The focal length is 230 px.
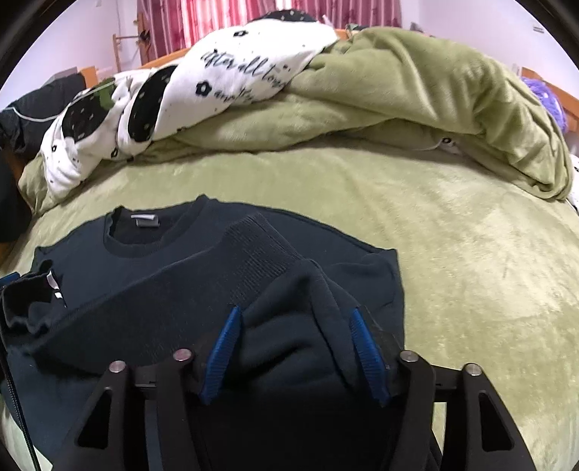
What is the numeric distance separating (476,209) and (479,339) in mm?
198

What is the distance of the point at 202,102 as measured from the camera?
309mm

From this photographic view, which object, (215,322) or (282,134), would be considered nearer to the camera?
(215,322)

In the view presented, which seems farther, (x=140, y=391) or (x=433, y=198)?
(x=433, y=198)

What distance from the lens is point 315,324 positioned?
122 mm

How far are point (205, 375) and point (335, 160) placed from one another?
32.3cm

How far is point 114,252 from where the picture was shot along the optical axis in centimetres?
22.4

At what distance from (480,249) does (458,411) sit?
0.732 ft

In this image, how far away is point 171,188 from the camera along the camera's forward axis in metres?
0.324

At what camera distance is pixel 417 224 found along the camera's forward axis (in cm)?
22.7

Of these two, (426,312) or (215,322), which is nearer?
(215,322)

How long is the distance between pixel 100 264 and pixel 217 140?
271 millimetres

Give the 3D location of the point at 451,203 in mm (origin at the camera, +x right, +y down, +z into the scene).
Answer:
(215, -46, 253)

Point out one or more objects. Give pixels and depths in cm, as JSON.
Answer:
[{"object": "green bed cover", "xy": [461, 258], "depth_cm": 19.0}, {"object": "green blanket", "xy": [423, 92], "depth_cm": 25.8}]

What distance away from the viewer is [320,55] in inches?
12.01

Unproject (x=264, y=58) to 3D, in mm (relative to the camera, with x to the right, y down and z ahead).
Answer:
(-40, -277, 284)

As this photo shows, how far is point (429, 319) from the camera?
0.494ft

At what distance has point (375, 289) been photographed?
0.503ft
